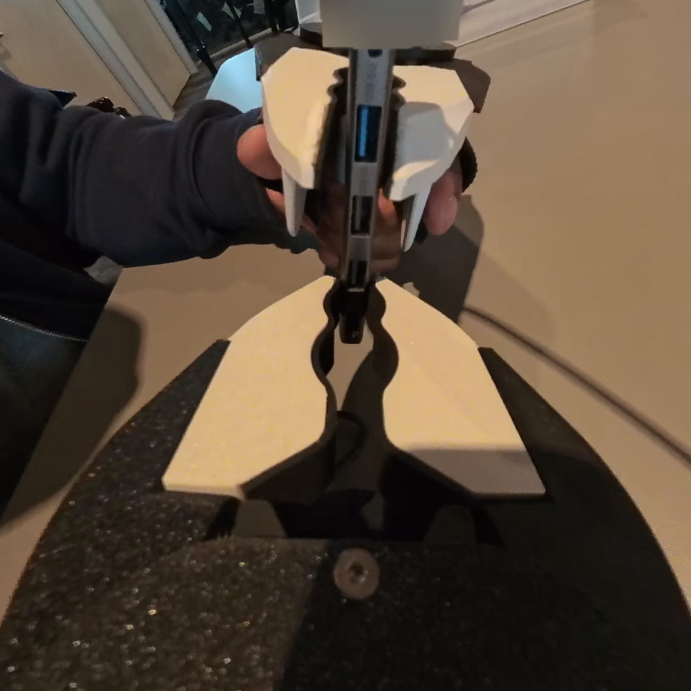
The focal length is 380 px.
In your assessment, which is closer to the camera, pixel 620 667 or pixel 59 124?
pixel 620 667

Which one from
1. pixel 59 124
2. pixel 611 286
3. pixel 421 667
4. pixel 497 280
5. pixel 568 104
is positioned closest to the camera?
pixel 421 667

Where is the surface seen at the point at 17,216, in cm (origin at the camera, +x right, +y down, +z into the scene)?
(-25.6, -10.3, 29.5)

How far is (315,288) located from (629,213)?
0.632ft

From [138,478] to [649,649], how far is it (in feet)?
0.248

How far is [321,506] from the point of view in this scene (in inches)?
7.09

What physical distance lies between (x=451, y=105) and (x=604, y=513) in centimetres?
11.1

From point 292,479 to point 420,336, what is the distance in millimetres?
48

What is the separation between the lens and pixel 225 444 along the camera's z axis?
7.3 cm

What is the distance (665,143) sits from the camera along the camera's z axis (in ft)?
0.700

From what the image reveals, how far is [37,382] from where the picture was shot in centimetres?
28.8

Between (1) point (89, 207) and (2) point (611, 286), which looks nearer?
(2) point (611, 286)

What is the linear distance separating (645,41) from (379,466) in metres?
0.373

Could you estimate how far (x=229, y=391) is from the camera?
83 millimetres

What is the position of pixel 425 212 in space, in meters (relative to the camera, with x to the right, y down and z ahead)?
(0.036, -0.061, 0.166)

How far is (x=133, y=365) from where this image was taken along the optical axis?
279 mm

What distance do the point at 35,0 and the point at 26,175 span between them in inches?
119.13

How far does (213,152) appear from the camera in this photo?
256mm

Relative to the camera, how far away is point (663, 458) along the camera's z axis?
0.472 feet

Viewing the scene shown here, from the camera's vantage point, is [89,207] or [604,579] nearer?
[604,579]

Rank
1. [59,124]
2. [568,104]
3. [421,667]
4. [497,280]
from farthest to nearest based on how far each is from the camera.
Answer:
[59,124] → [568,104] → [497,280] → [421,667]

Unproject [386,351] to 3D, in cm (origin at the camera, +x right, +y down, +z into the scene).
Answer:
(1.1, 0.1, 9.9)

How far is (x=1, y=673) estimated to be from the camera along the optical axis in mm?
49
